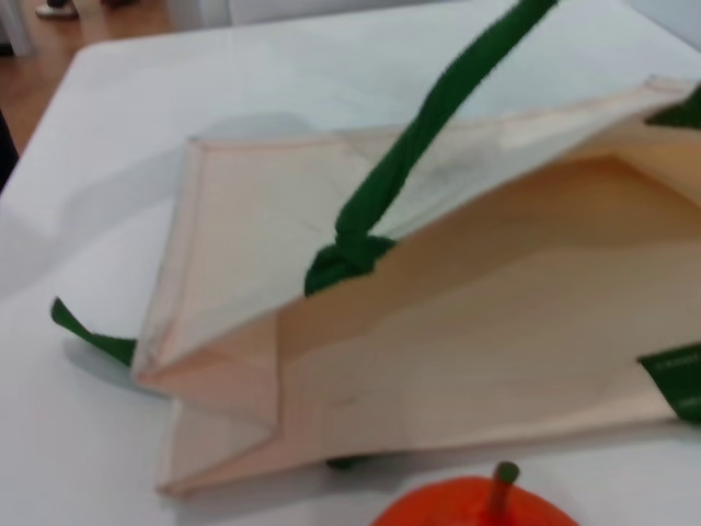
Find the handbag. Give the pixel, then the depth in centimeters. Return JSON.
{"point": [460, 328], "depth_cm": 33}
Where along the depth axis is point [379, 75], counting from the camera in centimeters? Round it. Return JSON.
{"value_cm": 59}
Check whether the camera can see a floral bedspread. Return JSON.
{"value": false}
